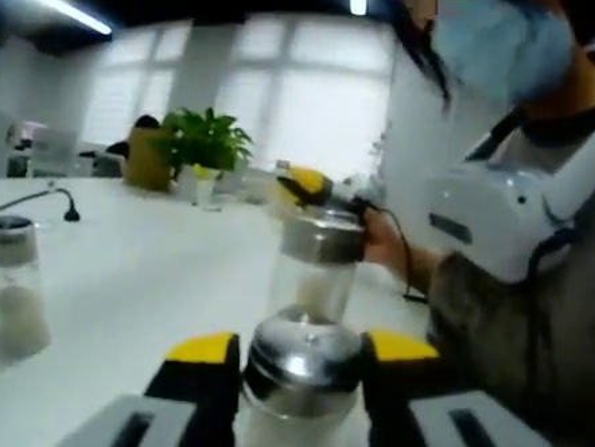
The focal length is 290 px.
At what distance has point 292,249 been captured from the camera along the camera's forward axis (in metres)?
0.178

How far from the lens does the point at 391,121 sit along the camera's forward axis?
7.739 feet

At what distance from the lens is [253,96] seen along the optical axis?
2.650m

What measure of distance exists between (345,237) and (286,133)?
262.3 centimetres

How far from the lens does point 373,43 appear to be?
234.2cm

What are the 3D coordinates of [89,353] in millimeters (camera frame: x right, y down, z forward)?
(-151, 97, 146)

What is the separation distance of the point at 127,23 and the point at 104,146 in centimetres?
193.5

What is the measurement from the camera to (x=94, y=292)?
0.225 m

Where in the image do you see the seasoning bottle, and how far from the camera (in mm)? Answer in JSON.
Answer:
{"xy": [298, 409], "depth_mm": 81}

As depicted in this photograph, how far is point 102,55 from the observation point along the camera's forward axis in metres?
2.945

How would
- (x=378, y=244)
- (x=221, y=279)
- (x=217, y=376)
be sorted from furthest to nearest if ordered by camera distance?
1. (x=378, y=244)
2. (x=221, y=279)
3. (x=217, y=376)

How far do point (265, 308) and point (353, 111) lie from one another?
253.8 cm

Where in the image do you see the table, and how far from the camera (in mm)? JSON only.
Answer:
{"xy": [133, 295], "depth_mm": 250}

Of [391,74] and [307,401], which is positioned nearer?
[307,401]

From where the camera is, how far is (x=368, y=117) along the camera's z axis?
97.23 inches

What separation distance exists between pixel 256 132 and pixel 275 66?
0.734 meters

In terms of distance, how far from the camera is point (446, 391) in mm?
64

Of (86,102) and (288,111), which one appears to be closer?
(288,111)

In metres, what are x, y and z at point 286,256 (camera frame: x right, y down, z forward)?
(-0.007, 0.021, 0.182)
